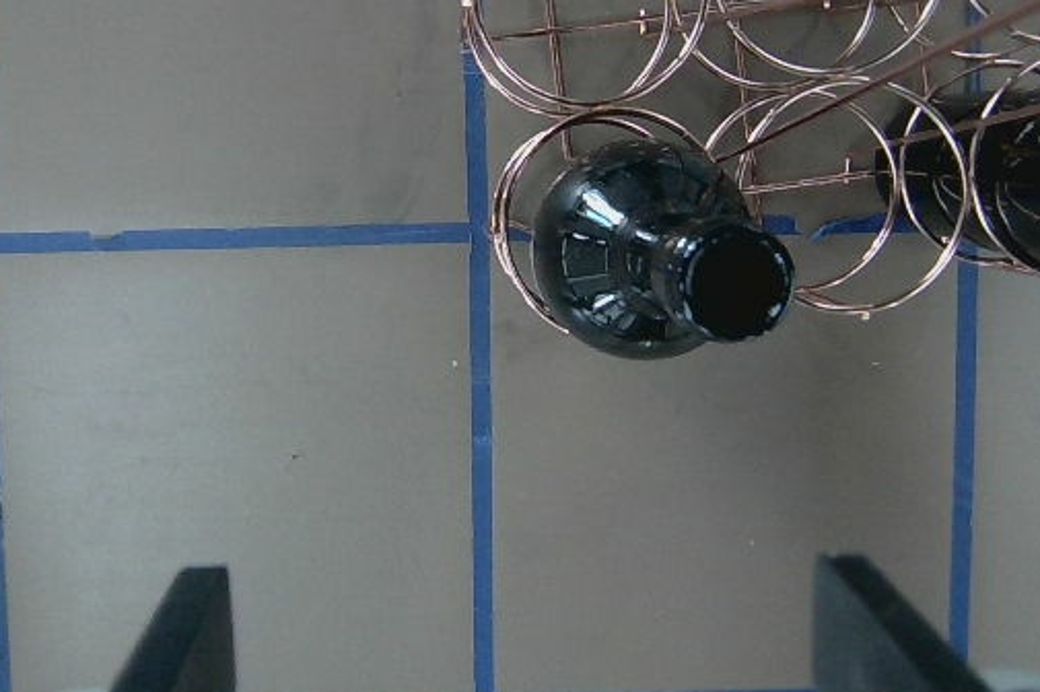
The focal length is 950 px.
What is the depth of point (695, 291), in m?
0.209
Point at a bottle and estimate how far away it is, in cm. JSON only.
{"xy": [653, 260], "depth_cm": 24.0}
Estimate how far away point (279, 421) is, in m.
0.471
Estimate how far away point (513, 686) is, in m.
0.479
